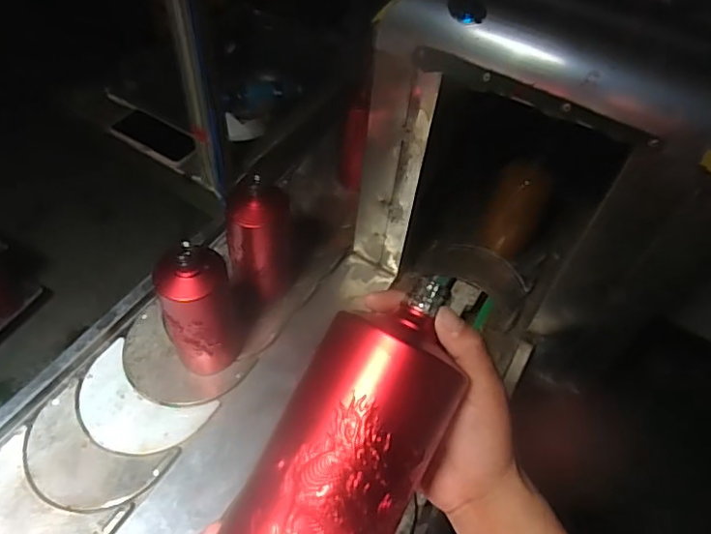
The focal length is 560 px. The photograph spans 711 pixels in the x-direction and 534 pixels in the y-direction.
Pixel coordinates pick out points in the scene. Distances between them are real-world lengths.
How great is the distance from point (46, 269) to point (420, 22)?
1.428 meters

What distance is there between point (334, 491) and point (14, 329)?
1514 mm

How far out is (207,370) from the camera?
77.0 cm

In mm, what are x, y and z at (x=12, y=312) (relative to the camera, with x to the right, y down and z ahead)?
(-887, 118, 1482)

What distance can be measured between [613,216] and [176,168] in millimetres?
753

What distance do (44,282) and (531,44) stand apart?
5.009 feet

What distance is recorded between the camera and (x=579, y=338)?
0.785 metres

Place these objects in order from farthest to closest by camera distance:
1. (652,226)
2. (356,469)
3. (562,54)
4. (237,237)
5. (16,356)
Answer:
(16,356) → (237,237) → (652,226) → (562,54) → (356,469)

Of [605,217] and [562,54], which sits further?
[605,217]

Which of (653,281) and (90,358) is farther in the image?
(90,358)

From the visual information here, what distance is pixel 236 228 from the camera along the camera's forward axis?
73.2 cm

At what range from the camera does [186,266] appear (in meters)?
0.650

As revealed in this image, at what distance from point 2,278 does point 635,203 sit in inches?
56.80

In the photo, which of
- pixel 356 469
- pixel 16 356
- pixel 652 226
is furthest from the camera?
pixel 16 356

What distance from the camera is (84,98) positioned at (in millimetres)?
1679

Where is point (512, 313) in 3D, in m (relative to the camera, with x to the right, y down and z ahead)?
(0.241, 0.072, 0.856)

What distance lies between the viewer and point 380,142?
2.310 feet

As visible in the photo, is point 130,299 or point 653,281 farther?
point 130,299

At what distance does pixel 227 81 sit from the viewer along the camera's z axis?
4.450 feet

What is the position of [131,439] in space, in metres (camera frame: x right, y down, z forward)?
(-0.277, 0.214, 0.707)

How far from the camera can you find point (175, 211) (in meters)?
1.747

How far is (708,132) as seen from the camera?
501 millimetres

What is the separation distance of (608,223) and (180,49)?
618 millimetres
